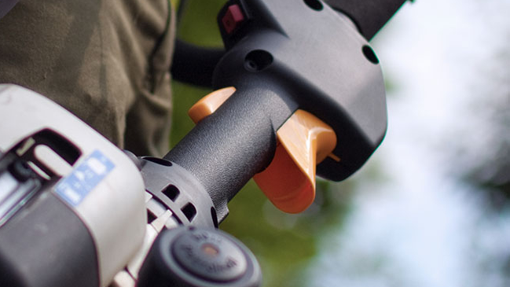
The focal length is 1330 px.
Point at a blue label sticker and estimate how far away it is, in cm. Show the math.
Position in the image: (84, 178)
Opposite edges: (61, 198), (107, 156)
Apparent span = √((107 - 61)² + (198 - 156)²) = 62 px
Actual span ≈ 2.8 cm
Depth = focal length · actual span / apparent span = 1330 · 2.8 / 62 = 60.1 cm
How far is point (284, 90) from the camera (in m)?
0.80
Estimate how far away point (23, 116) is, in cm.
61.8
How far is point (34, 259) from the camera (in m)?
0.58
